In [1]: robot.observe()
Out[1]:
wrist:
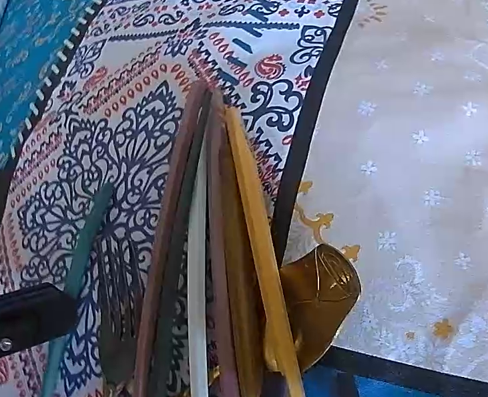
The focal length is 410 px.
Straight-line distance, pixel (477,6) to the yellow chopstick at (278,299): 0.156m.
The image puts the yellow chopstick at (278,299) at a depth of 0.123m.
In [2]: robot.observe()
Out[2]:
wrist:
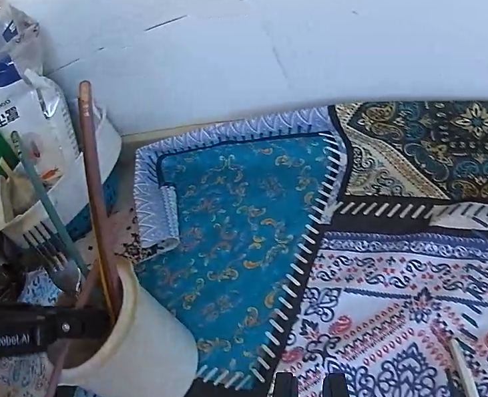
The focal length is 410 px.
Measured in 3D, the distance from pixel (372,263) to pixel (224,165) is 0.221m.
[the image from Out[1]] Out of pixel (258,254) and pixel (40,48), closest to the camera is pixel (258,254).
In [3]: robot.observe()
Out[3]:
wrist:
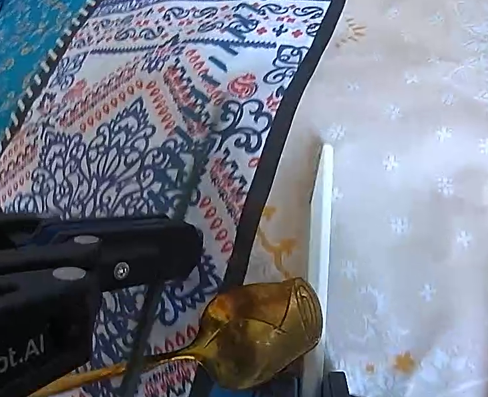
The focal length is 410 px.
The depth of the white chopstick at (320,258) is 0.130m.
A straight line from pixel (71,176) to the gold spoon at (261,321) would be 0.129m long.
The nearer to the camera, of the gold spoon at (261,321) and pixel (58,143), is the gold spoon at (261,321).
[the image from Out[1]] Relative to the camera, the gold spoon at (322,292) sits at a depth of 0.118m.
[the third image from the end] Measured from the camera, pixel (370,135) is 0.146m away.
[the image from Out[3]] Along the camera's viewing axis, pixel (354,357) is 0.117m out.
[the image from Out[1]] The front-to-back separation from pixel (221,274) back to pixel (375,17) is 0.032m.
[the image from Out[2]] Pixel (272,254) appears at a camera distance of 0.345m.
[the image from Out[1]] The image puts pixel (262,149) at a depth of 0.160m.
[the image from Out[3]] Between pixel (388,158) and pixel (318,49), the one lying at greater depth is pixel (318,49).
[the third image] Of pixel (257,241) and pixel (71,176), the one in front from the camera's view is pixel (257,241).
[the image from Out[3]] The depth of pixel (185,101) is 0.184m.
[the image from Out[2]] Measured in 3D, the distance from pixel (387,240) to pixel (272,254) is 0.097m.
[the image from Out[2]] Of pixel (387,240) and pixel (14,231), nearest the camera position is pixel (387,240).
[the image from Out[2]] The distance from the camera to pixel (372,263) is 0.295m.
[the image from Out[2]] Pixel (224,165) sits 0.462m from the camera.
